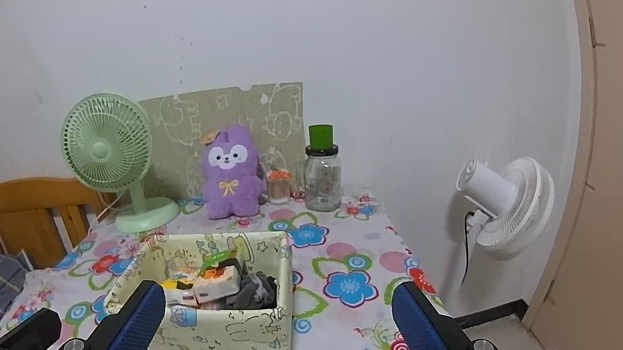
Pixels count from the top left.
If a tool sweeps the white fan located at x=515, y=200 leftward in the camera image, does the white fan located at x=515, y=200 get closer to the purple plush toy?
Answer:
yes
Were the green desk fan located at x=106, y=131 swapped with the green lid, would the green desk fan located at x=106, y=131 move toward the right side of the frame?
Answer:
yes
